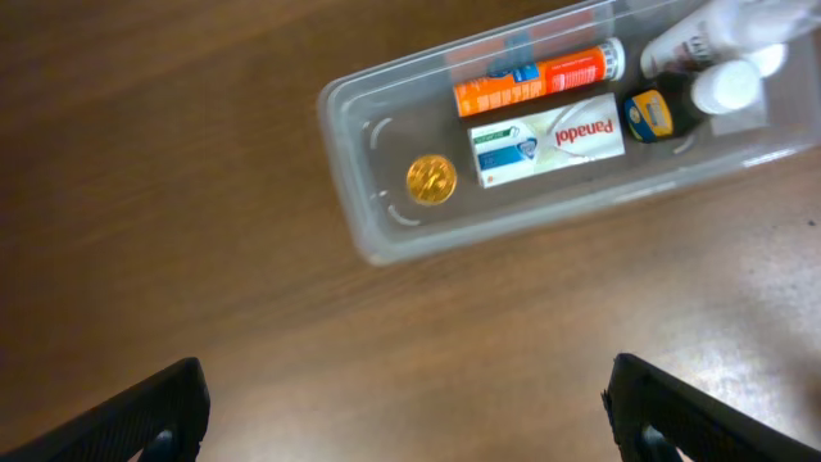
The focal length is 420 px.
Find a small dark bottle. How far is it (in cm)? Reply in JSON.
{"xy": [651, 116], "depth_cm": 32.1}
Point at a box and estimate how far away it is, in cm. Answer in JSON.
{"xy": [547, 141], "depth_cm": 34.5}
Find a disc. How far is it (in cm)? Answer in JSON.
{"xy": [431, 180], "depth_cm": 33.4}
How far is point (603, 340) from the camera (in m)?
0.387
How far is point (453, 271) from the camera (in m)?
0.392
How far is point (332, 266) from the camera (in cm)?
39.9
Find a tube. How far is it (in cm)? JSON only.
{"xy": [533, 78], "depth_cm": 34.4}
